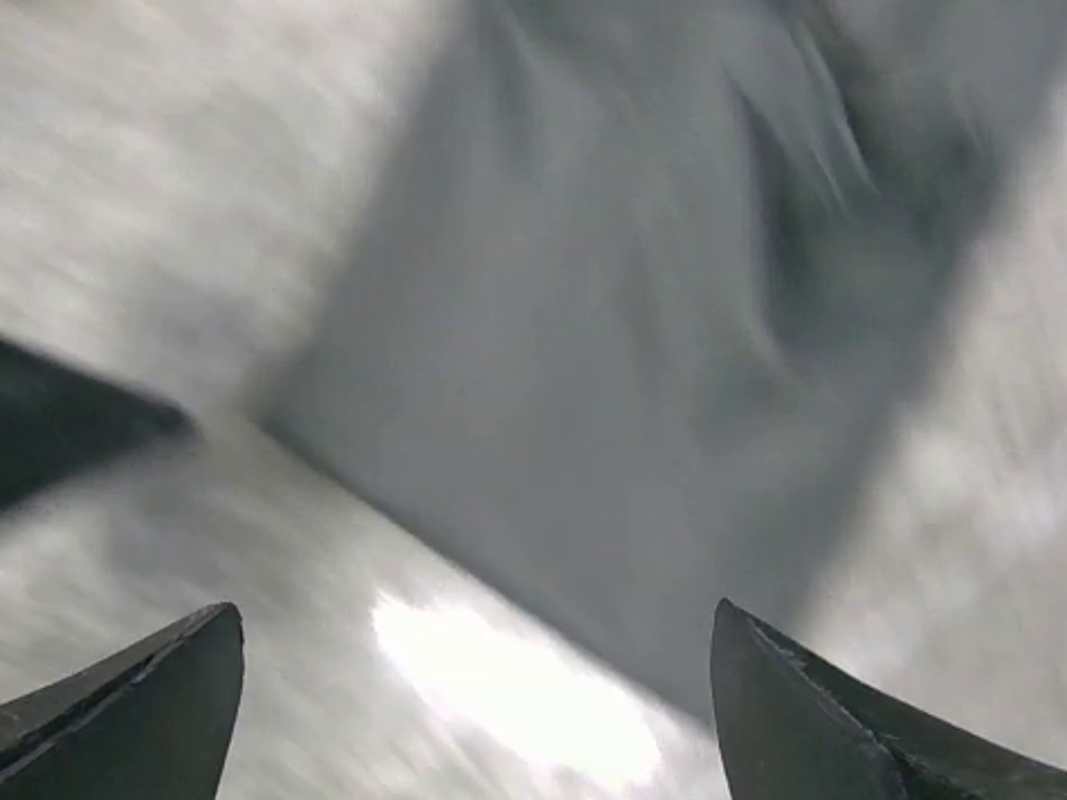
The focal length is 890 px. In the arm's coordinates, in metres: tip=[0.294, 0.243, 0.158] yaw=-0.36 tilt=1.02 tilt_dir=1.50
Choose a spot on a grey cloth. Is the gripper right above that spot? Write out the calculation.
Grey cloth: pixel (627, 333)
Going straight down, the gripper lands at: (689, 609)
Gap right in the picture ≈ -0.019 m
Gap up in the picture ≈ 0.092 m
Picture right, in the arm's axes = (cos(yaw), sin(yaw)) = (cos(-0.36), sin(-0.36)) = (0.936, -0.352)
Picture up, in the arm's axes = (-sin(yaw), cos(yaw)) = (0.352, 0.936)
Move = gap right · picture right + gap up · picture up = -0.019 · (0.936, -0.352) + 0.092 · (0.352, 0.936) = (0.015, 0.093) m
Target = tip + move = (0.294, 0.243) + (0.015, 0.093) = (0.309, 0.336) m
Distance to move = √(0.015² + 0.093²) = 0.094 m
Lined up (within 0.02 m)? 0.094 ≥ 0.02, so no
